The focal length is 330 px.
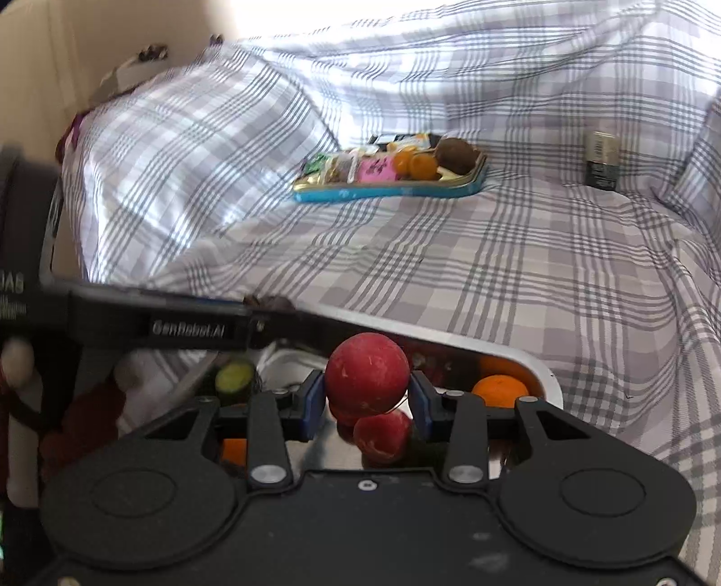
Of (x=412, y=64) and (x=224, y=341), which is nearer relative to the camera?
(x=224, y=341)

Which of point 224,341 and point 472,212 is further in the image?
point 472,212

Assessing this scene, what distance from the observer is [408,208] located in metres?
0.433

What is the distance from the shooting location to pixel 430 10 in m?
0.420

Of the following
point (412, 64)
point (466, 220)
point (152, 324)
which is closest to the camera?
point (152, 324)

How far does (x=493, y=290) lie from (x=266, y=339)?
0.194m

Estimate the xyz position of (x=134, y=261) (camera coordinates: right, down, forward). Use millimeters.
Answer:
(-356, -52, 418)

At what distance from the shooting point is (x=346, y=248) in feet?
1.247

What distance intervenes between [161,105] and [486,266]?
0.615 m

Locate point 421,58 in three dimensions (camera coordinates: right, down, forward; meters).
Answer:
(0.098, -0.441, 0.507)

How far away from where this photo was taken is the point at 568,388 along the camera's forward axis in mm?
191

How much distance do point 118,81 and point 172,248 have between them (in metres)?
0.737

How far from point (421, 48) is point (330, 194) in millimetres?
334

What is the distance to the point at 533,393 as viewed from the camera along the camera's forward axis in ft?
0.630

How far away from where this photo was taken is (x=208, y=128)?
1.626 ft

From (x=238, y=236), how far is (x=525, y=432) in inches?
18.25

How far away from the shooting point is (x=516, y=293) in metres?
0.271

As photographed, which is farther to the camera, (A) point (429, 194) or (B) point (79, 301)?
(A) point (429, 194)

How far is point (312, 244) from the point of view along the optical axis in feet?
1.322

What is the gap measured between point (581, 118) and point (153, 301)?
1.939 feet

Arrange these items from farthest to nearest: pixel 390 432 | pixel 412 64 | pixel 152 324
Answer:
pixel 412 64, pixel 390 432, pixel 152 324

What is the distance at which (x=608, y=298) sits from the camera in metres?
0.240

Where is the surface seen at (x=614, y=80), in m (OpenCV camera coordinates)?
(0.372, -0.327, 0.323)
